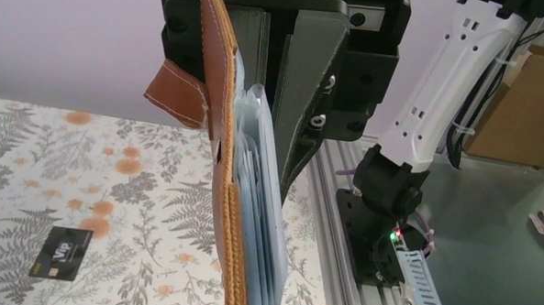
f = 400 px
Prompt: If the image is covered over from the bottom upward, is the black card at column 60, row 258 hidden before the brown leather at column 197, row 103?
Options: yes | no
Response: yes

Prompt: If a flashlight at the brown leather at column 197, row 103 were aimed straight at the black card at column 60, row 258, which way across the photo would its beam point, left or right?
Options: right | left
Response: left

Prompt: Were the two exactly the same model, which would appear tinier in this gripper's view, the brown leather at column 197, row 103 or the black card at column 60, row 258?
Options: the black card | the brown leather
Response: the black card

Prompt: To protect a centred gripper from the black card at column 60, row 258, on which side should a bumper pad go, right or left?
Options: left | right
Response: left

